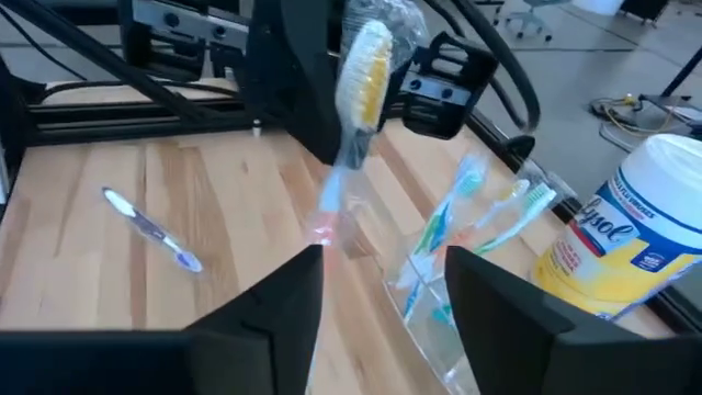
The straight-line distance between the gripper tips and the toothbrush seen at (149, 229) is 39.2cm.
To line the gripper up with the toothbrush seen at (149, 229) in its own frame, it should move 24.6cm to the left and 12.4cm down.
